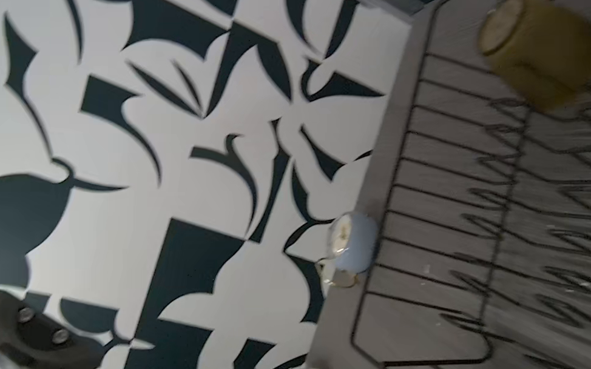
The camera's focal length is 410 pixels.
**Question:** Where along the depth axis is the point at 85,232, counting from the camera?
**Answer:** That's 67.0 centimeters.

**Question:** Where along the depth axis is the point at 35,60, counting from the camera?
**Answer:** That's 63.4 centimeters.

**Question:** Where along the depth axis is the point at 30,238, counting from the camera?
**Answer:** That's 64.9 centimeters.

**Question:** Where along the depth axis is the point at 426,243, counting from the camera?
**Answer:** That's 50.0 centimeters.

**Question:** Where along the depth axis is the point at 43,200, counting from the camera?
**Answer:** That's 64.9 centimeters.

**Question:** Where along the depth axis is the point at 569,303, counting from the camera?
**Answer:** That's 29.8 centimeters.

